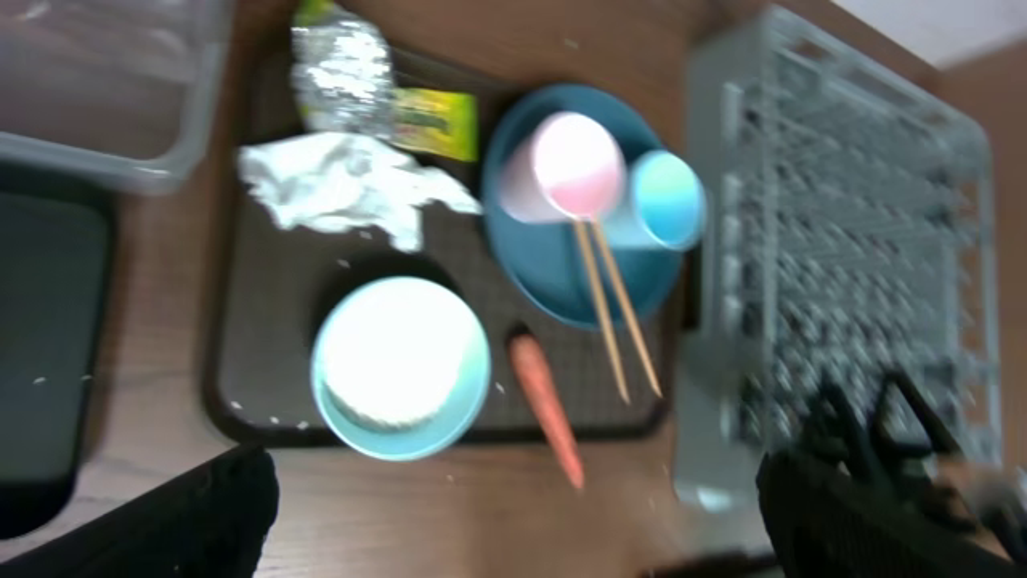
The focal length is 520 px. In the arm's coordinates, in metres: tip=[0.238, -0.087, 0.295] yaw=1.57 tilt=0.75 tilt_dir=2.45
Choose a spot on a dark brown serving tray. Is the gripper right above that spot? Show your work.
Dark brown serving tray: pixel (291, 270)
Going straight down, the gripper lands at: (288, 375)
Gap right in the picture ~ -0.002 m
Gap up in the picture ~ 0.072 m
Picture right, in the arm's axes = (cos(yaw), sin(yaw)) = (cos(1.57), sin(1.57)) = (0.001, 1.000)
Picture up, in the arm's axes = (-sin(yaw), cos(yaw)) = (-1.000, 0.001)
Move = gap right * picture right + gap up * picture up = -0.002 * (0.001, 1.000) + 0.072 * (-1.000, 0.001) = (-0.072, -0.002) m
Goal = tip + move = (0.238, -0.087) + (-0.072, -0.002) = (0.166, -0.089) m
Length of the move = sqrt((-0.072)**2 + (-0.002)**2) = 0.072 m
Lined up (within 0.02 m)? 0.072 >= 0.02, so no
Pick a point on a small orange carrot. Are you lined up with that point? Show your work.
Small orange carrot: pixel (530, 362)
Going straight down, the gripper lands at: (288, 375)
Gap right in the picture ~ 0.175 m
Gap up in the picture ~ 0.009 m
Picture right, in the arm's axes = (cos(yaw), sin(yaw)) = (cos(1.57), sin(1.57)) = (0.001, 1.000)
Picture up, in the arm's axes = (-sin(yaw), cos(yaw)) = (-1.000, 0.001)
Move = gap right * picture right + gap up * picture up = 0.175 * (0.001, 1.000) + 0.009 * (-1.000, 0.001) = (-0.009, 0.175) m
Goal = tip + move = (0.238, -0.087) + (-0.009, 0.175) = (0.229, 0.088) m
Length of the move = sqrt((-0.009)**2 + 0.175**2) = 0.175 m
Lined up (within 0.02 m)? 0.175 >= 0.02, so no
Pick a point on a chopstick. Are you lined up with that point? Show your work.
Chopstick: pixel (600, 297)
Going straight down, the gripper lands at: (288, 375)
Gap right in the picture ~ 0.229 m
Gap up in the picture ~ 0.061 m
Picture right, in the arm's axes = (cos(yaw), sin(yaw)) = (cos(1.57), sin(1.57)) = (0.001, 1.000)
Picture up, in the arm's axes = (-sin(yaw), cos(yaw)) = (-1.000, 0.001)
Move = gap right * picture right + gap up * picture up = 0.229 * (0.001, 1.000) + 0.061 * (-1.000, 0.001) = (-0.061, 0.229) m
Goal = tip + move = (0.238, -0.087) + (-0.061, 0.229) = (0.177, 0.142) m
Length of the move = sqrt((-0.061)**2 + 0.229**2) = 0.237 m
Lined up (within 0.02 m)? 0.237 >= 0.02, so no
